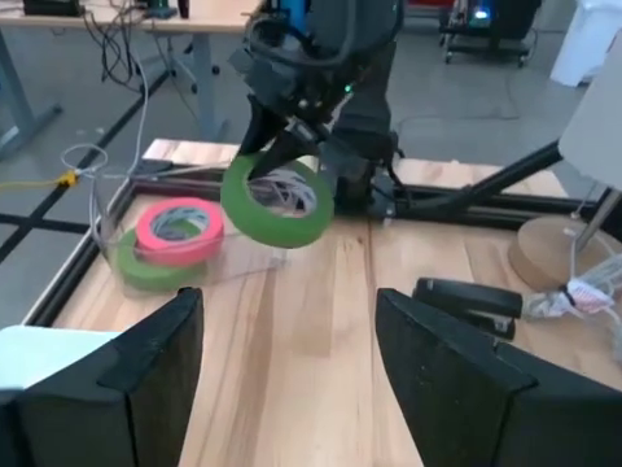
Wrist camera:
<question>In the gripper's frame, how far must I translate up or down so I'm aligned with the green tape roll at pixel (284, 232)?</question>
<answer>Go 7.9 centimeters down.</answer>
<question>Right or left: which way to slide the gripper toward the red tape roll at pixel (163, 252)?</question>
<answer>Left, no doubt.</answer>
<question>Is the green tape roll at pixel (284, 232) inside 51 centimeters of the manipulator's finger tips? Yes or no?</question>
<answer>Yes</answer>
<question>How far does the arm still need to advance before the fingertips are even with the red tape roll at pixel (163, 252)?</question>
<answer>About 40.3 centimeters along the axis.</answer>
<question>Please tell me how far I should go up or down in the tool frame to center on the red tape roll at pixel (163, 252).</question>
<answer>Move the gripper 14.7 centimeters down.</answer>
